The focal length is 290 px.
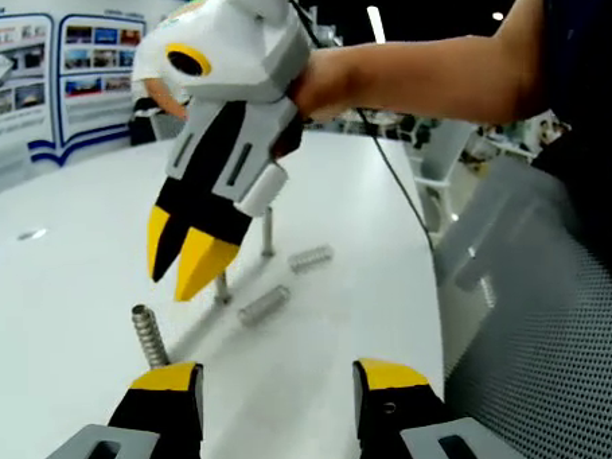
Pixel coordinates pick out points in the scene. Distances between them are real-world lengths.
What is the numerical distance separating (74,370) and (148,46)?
0.23 meters

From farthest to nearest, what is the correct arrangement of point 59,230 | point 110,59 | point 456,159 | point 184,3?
point 184,3 → point 110,59 → point 456,159 → point 59,230

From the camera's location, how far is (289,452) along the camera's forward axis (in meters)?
0.13

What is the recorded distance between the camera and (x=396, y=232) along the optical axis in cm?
41.2

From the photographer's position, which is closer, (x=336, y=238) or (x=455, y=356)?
(x=455, y=356)

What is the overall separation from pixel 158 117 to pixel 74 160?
1159 millimetres

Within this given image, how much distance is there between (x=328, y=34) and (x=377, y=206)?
346.2 cm

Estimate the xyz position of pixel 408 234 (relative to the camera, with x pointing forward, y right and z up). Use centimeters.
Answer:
(40.8, 15.3, -0.8)

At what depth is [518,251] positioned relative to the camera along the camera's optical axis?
211 millimetres

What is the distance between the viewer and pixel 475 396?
6.38 inches

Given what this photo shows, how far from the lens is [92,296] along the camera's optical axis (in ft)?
0.73

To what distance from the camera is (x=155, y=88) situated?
1.20m

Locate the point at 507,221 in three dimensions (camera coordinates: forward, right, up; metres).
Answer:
(0.244, 0.211, 0.009)

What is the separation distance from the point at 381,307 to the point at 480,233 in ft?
0.48

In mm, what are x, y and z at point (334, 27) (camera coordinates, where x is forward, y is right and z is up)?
(3106, 454, 2664)

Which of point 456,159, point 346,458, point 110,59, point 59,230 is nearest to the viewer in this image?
point 346,458

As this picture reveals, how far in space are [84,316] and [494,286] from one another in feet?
1.25

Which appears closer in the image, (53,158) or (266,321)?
(266,321)

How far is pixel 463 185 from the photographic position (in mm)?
3668

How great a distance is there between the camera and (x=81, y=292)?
225 mm

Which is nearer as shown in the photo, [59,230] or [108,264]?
[108,264]

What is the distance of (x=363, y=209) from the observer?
492 mm

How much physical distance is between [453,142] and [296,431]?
3.867 feet
